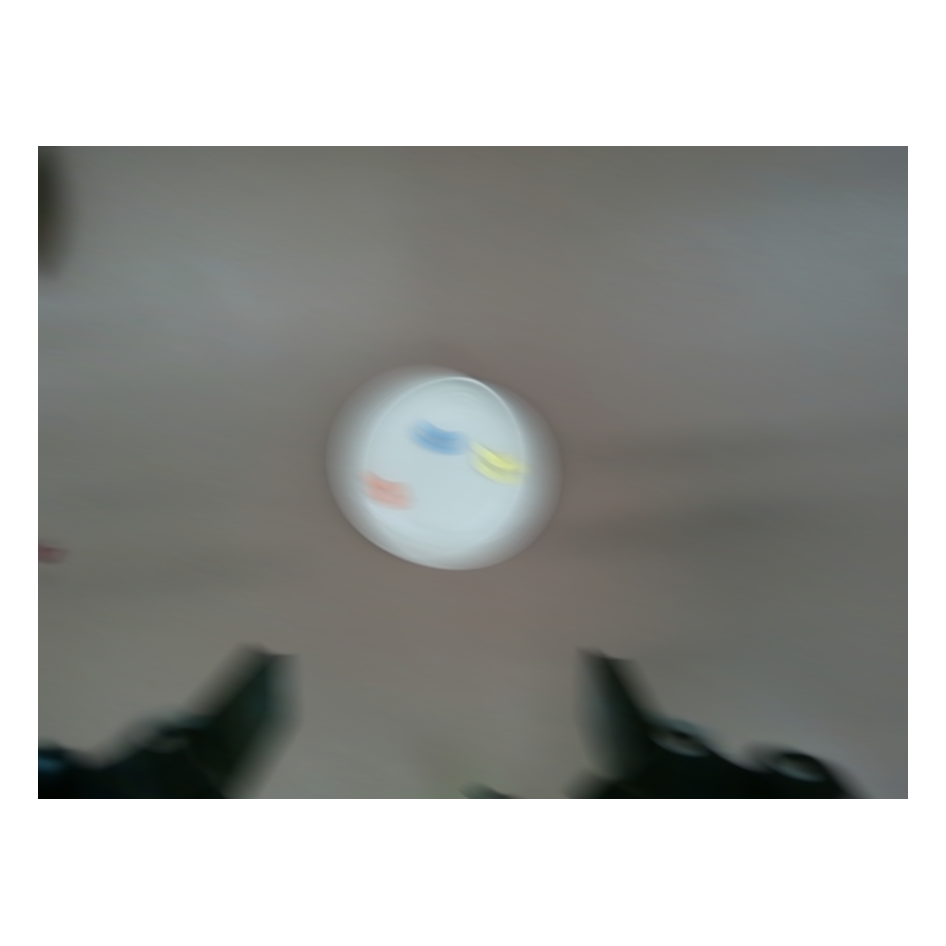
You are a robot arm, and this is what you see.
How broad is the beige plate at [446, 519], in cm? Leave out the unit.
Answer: 19.9
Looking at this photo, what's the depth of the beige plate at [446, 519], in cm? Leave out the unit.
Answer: 56.2
